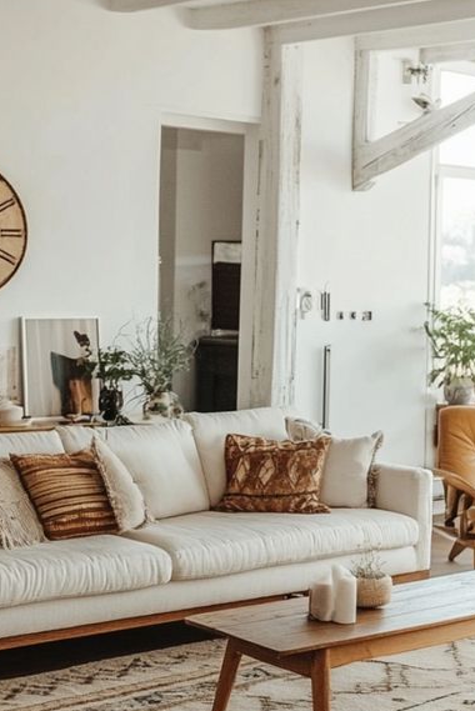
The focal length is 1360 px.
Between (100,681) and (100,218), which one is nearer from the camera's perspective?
(100,681)

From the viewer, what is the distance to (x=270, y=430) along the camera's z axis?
649 cm

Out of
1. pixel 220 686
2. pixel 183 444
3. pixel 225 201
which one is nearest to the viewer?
pixel 220 686

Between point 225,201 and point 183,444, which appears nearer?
point 183,444

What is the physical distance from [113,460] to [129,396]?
55.0 inches

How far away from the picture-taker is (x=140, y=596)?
508 centimetres

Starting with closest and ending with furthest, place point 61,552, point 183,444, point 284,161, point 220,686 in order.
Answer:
1. point 220,686
2. point 61,552
3. point 183,444
4. point 284,161

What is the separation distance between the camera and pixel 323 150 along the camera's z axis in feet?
25.9

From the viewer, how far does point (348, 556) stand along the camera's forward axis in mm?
5800

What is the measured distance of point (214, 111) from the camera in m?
7.36

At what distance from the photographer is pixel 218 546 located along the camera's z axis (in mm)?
5332

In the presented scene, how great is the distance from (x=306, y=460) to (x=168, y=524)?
0.76 meters

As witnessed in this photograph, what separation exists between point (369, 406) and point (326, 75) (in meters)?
1.97

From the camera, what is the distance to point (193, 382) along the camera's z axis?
931 centimetres

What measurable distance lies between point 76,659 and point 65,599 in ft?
1.27

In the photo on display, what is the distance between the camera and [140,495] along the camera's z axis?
18.4 feet

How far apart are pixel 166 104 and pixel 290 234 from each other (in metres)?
1.03

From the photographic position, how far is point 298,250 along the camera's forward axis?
775cm

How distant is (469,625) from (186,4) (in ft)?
12.0

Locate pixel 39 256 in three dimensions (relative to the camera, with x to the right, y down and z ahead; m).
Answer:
(-0.97, -0.48, 6.61)

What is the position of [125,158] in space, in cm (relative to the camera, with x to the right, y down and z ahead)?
(-57, -101, 697)

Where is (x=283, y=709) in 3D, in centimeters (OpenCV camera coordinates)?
(16, 120, 457)

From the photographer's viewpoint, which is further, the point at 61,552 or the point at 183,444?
the point at 183,444
